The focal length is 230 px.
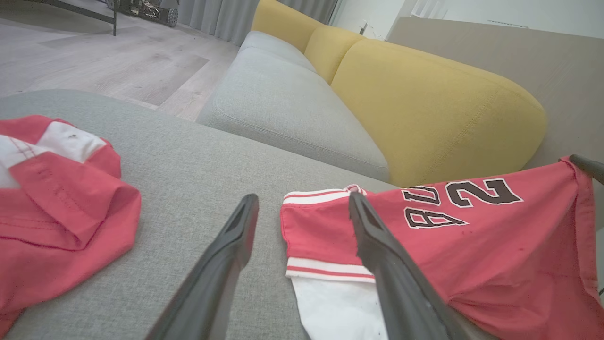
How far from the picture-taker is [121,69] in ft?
4.037

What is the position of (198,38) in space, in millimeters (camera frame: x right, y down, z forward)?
(-1185, -1621, 2587)

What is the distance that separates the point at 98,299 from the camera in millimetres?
140

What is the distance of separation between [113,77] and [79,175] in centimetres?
136.3

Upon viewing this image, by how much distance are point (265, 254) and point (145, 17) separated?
10.575 ft

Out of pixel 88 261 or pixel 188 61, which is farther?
pixel 188 61

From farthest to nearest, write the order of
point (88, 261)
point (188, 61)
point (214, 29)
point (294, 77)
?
point (214, 29) → point (188, 61) → point (294, 77) → point (88, 261)

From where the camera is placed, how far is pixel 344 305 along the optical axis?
7.69 inches

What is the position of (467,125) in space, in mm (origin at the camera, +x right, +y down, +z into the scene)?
(420, -141, 576)

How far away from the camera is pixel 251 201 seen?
0.324 feet

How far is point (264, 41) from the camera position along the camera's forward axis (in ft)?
5.608

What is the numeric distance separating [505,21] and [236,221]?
164.3 centimetres

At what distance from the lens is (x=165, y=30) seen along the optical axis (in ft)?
7.551

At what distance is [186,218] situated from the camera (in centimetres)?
21.1

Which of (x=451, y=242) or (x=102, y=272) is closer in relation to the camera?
(x=102, y=272)

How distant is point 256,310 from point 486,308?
0.244 m

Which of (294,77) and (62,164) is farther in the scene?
(294,77)

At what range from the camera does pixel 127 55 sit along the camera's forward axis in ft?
4.663

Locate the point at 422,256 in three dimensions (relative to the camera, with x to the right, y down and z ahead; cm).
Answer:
(11.8, 7.5, 22.4)

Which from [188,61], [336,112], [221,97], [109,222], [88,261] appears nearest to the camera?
[88,261]

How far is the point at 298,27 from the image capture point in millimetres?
2410

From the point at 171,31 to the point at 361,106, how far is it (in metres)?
2.417

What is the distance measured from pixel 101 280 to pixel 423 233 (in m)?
0.282
